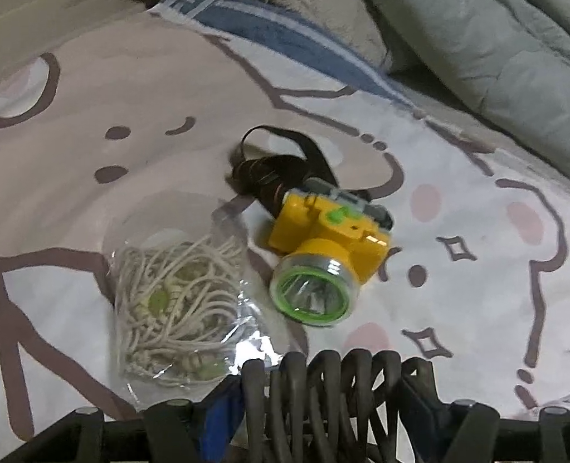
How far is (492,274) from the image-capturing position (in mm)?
305

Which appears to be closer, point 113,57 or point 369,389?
point 369,389

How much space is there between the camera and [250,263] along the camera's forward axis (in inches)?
10.34

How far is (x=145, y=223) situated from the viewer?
0.25 metres

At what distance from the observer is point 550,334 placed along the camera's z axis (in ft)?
0.90

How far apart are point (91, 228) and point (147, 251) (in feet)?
0.13

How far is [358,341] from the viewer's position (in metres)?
0.24

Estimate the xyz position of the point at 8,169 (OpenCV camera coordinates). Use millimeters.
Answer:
(-189, -49, 238)

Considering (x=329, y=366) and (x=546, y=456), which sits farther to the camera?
(x=329, y=366)

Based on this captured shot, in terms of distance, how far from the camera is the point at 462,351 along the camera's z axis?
0.822 ft

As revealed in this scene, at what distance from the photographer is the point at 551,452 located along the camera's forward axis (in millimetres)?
64

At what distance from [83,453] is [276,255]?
0.21 m

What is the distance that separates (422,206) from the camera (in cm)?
34.4

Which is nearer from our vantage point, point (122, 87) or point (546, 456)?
point (546, 456)

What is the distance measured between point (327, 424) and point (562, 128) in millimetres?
580

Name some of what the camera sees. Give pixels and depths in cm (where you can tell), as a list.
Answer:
- dark coiled cable (335, 416)
- yellow headlamp (324, 253): 23.6 cm

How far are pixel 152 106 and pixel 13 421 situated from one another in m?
0.27

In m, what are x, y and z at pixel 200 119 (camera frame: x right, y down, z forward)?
(-0.073, -0.096, 0.342)
